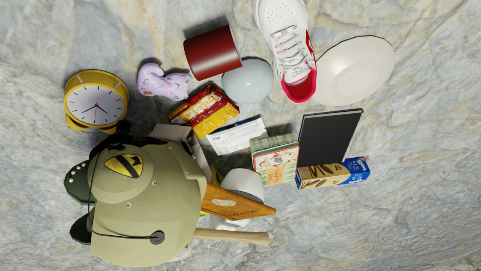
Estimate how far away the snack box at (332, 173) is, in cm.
99.0
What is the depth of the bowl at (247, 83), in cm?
68.4
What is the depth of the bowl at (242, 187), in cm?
86.5
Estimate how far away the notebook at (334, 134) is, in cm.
89.8
